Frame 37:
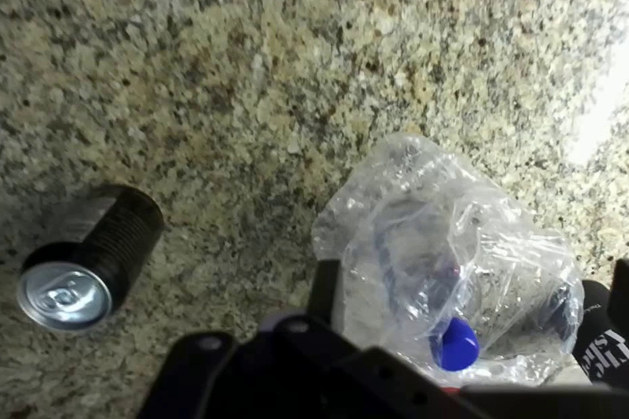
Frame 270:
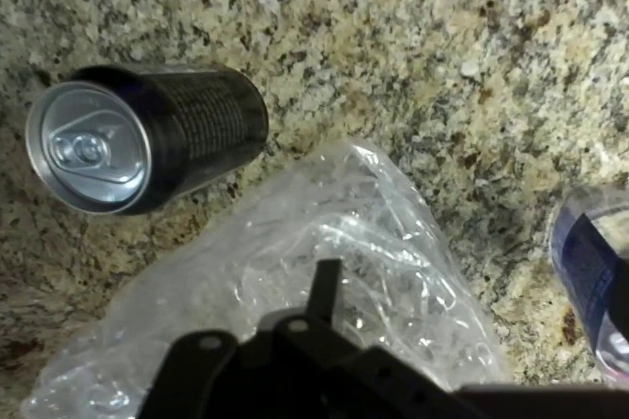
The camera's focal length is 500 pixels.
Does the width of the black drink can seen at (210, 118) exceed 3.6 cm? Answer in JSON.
{"value": true}
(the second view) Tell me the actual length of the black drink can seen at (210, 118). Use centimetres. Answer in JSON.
{"value_cm": 12.2}
